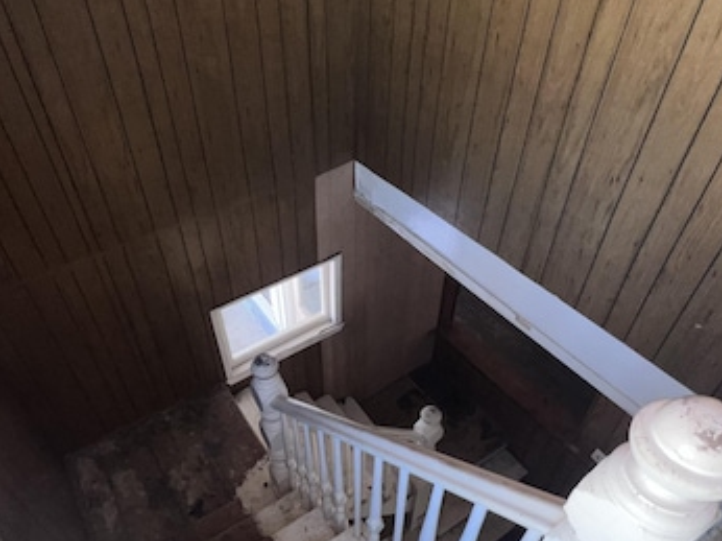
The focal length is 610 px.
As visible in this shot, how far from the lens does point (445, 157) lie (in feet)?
8.99

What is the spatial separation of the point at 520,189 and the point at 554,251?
275 millimetres

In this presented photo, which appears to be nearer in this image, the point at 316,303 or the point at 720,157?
the point at 720,157

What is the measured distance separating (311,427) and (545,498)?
109 centimetres

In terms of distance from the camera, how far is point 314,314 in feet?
13.6

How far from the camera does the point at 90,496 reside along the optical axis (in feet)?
10.1

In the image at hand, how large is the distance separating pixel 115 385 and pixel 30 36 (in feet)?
6.20

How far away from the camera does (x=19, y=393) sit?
110 inches

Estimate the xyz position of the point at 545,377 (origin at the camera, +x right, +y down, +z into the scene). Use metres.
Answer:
(1.28, 0.76, 4.42)

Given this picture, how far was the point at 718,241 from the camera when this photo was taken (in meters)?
1.95

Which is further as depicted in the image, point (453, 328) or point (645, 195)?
point (453, 328)

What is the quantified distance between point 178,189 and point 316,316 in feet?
5.40

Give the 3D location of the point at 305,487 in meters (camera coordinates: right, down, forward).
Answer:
(-0.26, 1.01, 2.75)

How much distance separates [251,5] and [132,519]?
249cm

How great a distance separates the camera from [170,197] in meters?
2.76

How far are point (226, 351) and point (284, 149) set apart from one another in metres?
1.35

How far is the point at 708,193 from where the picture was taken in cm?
190

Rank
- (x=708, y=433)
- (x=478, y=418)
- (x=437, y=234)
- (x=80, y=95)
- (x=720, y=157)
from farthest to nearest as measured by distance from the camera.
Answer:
1. (x=478, y=418)
2. (x=437, y=234)
3. (x=80, y=95)
4. (x=720, y=157)
5. (x=708, y=433)

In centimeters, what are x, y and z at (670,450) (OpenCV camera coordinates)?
(39, 23, 81)

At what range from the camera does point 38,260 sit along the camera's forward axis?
8.33 ft

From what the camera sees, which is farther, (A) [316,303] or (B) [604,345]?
(A) [316,303]

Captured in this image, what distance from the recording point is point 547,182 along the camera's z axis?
2328 mm

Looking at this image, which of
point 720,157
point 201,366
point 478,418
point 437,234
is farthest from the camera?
point 478,418
